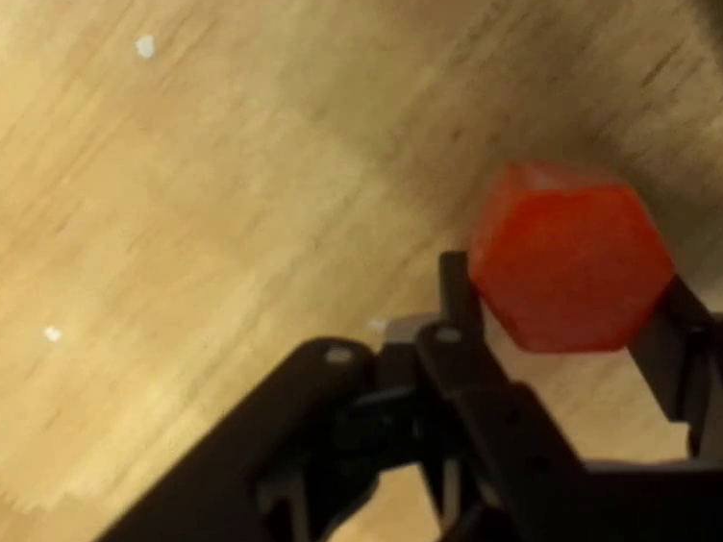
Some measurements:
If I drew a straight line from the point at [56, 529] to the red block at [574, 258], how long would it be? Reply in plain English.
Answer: The Euclidean distance from the point at [56, 529] to the red block at [574, 258] measures 178 mm.
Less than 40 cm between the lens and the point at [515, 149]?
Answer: yes
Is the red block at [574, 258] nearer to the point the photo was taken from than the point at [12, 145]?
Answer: yes
